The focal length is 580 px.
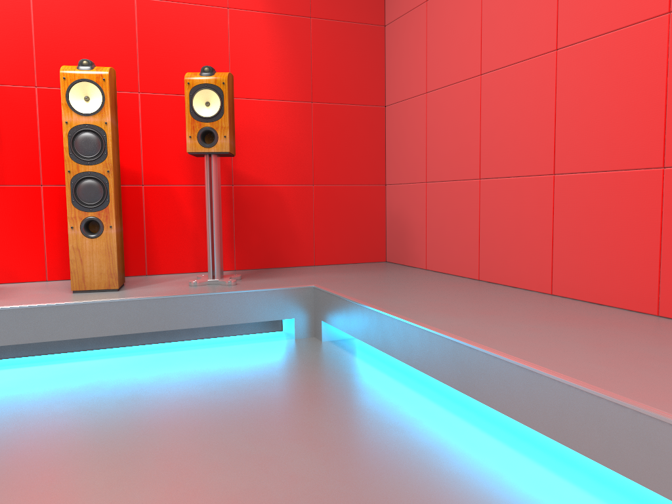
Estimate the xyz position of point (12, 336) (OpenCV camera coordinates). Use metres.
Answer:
(-1.28, 0.33, 2.31)

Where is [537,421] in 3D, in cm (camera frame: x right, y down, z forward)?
(48, 40, 139)

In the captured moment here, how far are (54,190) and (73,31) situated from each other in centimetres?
83

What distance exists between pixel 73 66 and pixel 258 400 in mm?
1746

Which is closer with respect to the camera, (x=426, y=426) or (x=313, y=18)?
(x=426, y=426)

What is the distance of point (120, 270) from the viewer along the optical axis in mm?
2755

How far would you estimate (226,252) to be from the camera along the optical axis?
3.41m

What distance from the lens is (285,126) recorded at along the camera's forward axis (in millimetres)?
3486

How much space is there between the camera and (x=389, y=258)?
3771 mm

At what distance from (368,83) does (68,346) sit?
2308mm

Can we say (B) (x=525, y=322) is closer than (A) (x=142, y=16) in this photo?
Yes

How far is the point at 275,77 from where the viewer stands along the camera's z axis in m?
3.44

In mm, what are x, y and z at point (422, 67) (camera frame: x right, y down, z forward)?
(489, -1043, 3297)

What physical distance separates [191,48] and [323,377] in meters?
2.07

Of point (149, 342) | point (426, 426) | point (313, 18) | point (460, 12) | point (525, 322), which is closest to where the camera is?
point (426, 426)

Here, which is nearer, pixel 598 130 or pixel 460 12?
pixel 598 130

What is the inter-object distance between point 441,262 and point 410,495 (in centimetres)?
202

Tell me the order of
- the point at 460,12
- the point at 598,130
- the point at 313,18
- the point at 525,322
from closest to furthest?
the point at 525,322
the point at 598,130
the point at 460,12
the point at 313,18

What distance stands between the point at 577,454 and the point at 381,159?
2.53m

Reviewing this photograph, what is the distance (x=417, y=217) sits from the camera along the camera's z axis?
3426 millimetres

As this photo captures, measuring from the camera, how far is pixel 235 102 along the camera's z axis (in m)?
3.36

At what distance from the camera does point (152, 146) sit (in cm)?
320

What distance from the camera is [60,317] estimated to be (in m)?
2.37
